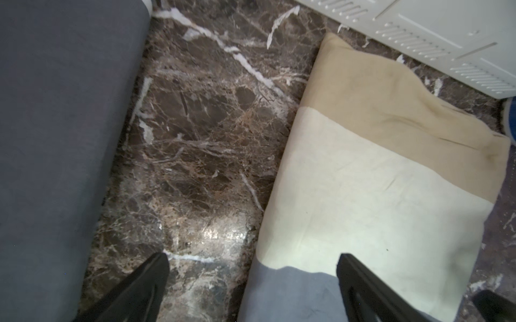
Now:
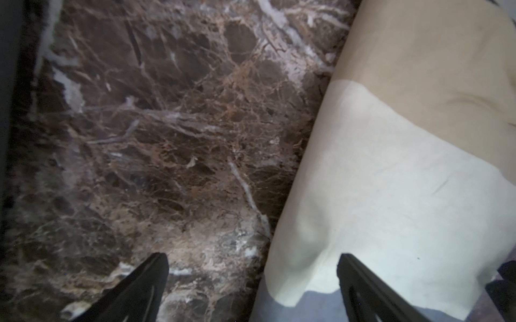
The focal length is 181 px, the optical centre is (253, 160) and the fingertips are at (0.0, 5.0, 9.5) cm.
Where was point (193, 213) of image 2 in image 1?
[216, 211]
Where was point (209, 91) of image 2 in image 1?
[227, 127]
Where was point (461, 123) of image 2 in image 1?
[398, 136]
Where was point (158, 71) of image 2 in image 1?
[197, 118]
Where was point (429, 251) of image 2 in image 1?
[395, 244]
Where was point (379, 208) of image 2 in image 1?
[343, 199]
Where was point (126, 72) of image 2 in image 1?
[178, 119]
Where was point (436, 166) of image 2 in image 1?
[383, 167]
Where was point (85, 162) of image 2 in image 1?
[149, 175]
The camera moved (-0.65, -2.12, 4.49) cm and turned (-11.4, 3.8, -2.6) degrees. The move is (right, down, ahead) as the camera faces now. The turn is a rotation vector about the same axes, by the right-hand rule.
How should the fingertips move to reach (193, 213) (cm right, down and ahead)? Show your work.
Match in image 1: (216, 211)
Lens distortion: small
With the camera's turn undone = (216, 211) rotated by (11.4, -3.8, 2.6) degrees = (203, 172)
Disparity in y = 172 - 213 = -41 px
Pixels from centre = 172 - 160 = 12 px
Depth = (focal length * move down - pixels from centre * move ahead) / disparity = (181 * (-2.12) - 12 * 4.49) / (-41) = (-383.72 - 53.88) / (-41) = -437.6 / (-41) = 10.7 cm
Right of the camera = (x - centre x) * depth / focal length = (193 - 253) * 10.7 / 181 = -3.5 cm
Down from the camera = (y - centre y) * depth / focal length = (213 - 160) * 10.7 / 181 = 3.1 cm
Offset = (right, down, depth) - fingertips = (-3.5, 3.1, 10.7) - (0.0, 5.0, 9.5) = (-3.5, -1.9, 1.2) cm
Between the fingers? no
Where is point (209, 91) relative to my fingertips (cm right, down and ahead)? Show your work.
Match in image 1: (227, 127)
Lens distortion: small
With the camera's turn undone = (227, 127) rotated by (11.4, -3.8, 2.6) degrees = (215, 86)
Disparity in x = 215 - 209 = 6 px, too small to triangulate
Estimated depth ≈ 9.2 cm
Right of the camera ≈ -2.2 cm
Down from the camera ≈ -3.3 cm
Offset = (right, down, depth) - fingertips = (-2.2, -3.3, 9.2) - (0.0, 5.0, 9.5) = (-2.2, -8.3, -0.3) cm
Between the fingers? no
